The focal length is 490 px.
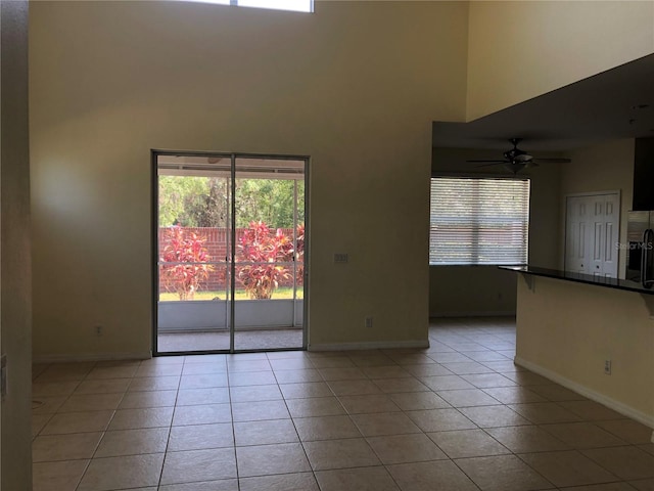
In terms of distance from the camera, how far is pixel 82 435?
11.0 ft

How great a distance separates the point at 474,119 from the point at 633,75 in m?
2.02

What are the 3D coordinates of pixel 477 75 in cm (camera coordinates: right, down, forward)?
(171, -193, 560)

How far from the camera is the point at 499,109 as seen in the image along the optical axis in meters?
5.16

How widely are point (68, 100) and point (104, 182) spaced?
89cm

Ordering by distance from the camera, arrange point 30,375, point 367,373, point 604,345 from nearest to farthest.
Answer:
point 30,375
point 604,345
point 367,373

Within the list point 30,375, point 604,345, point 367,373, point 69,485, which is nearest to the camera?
point 30,375

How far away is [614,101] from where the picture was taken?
4.68m

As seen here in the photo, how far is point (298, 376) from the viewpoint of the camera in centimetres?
470

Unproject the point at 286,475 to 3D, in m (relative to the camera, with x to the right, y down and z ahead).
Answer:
(-0.23, 1.32, 2.84)

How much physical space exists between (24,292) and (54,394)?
10.9 feet

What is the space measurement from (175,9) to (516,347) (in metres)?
5.10

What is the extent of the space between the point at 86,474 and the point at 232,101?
384cm

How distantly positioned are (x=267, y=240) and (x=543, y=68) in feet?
11.0

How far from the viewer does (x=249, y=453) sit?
3.09m

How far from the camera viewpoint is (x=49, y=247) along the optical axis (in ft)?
16.7

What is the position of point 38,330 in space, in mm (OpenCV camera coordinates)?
(-2988, 883, 5121)

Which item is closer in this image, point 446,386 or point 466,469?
point 466,469

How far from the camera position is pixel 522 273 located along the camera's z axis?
5070mm

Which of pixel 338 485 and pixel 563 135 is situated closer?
pixel 338 485

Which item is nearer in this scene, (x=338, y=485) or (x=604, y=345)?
(x=338, y=485)

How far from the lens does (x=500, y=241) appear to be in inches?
317

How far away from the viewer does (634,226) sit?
22.1ft
